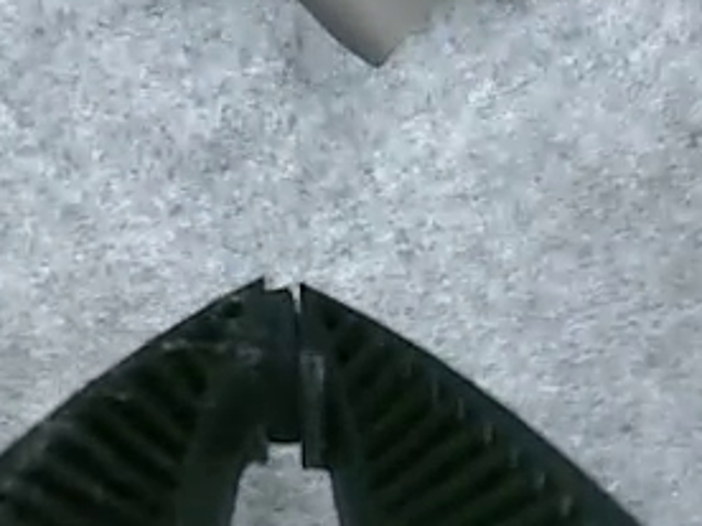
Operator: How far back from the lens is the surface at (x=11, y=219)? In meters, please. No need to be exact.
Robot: About 0.20 meters.
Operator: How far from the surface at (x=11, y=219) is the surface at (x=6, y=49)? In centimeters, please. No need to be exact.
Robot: My estimate is 3 centimeters.
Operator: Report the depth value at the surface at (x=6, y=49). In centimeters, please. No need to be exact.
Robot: 19 centimeters from the camera.
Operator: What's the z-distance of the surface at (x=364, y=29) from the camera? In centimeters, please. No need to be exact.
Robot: 19 centimeters from the camera.
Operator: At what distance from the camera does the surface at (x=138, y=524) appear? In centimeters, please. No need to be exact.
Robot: Somewhere near 10 centimeters.
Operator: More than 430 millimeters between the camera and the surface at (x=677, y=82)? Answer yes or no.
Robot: no
